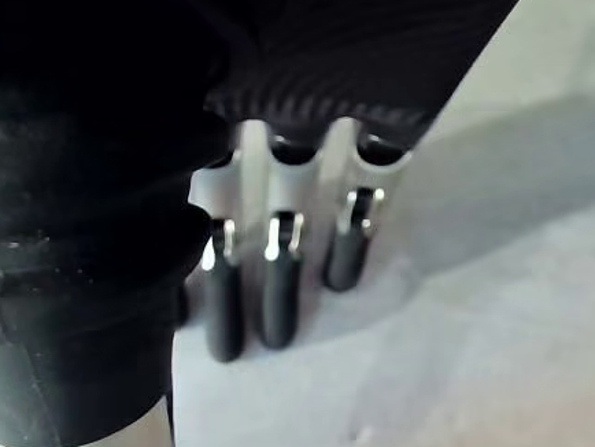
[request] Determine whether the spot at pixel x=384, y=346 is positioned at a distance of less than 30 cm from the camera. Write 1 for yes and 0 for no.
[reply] 1
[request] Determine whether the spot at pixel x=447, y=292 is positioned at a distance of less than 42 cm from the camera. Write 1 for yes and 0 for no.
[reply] 1
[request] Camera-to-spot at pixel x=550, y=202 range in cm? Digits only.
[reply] 19.3
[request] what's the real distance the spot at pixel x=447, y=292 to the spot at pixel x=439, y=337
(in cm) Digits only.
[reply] 1.9
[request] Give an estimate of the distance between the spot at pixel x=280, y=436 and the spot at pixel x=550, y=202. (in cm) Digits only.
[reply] 15.2
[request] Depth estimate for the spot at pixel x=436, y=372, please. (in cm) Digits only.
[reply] 17.0
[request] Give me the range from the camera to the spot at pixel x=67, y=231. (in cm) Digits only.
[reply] 5.4
